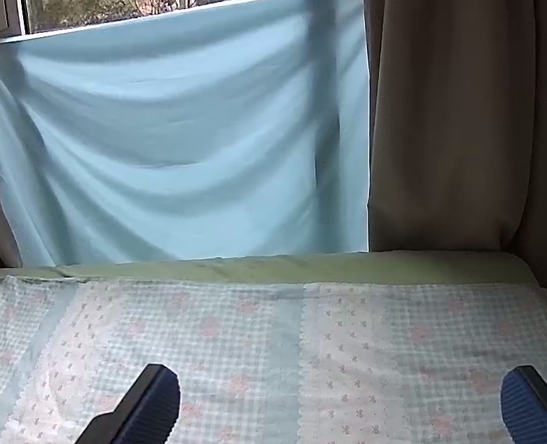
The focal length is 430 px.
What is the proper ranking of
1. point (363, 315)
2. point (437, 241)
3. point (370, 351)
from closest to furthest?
point (370, 351)
point (363, 315)
point (437, 241)

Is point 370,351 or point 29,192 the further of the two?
point 29,192

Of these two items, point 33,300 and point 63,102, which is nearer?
point 33,300

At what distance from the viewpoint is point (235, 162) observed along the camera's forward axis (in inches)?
46.70

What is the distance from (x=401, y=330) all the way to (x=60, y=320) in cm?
79.6

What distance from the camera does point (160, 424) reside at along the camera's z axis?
10.4cm

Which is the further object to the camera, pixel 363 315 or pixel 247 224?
pixel 247 224

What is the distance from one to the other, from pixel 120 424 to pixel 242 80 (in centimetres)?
106.5

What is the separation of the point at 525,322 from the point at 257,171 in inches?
31.01

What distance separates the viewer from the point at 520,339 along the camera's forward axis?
0.710 metres

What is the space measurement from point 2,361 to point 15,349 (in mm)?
45

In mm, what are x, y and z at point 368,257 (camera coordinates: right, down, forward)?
(225, 84, 1010)

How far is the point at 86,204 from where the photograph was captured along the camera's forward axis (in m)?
1.314

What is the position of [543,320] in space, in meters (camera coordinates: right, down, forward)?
(0.547, 0.196, 0.736)

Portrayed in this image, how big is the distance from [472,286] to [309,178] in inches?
21.21

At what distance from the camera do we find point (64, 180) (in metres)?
1.276

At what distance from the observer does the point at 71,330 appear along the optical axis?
917 mm

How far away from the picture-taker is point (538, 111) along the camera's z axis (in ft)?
2.573

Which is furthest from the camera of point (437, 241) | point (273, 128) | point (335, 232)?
point (335, 232)

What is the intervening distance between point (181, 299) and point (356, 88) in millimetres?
670

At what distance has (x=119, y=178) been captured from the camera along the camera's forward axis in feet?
4.099

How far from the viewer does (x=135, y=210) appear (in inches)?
51.21

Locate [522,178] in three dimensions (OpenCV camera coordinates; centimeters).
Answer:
(55.3, -10.8, 85.0)
